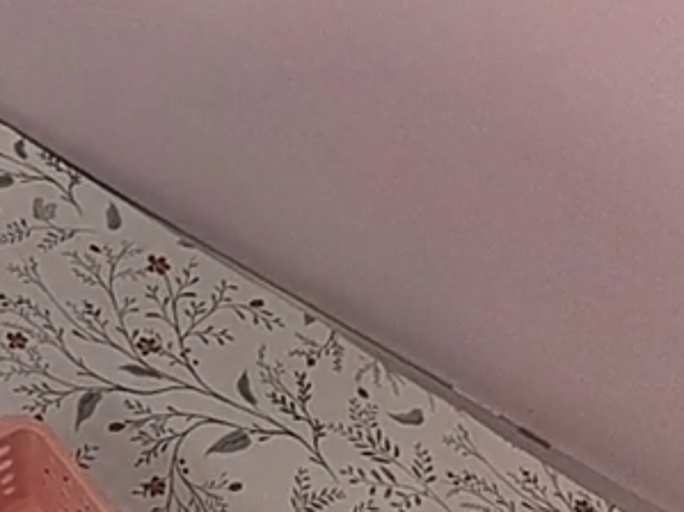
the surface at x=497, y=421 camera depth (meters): 0.581
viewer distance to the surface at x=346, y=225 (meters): 0.552
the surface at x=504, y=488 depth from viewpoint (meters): 0.538
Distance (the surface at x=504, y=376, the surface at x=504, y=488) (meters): 0.084
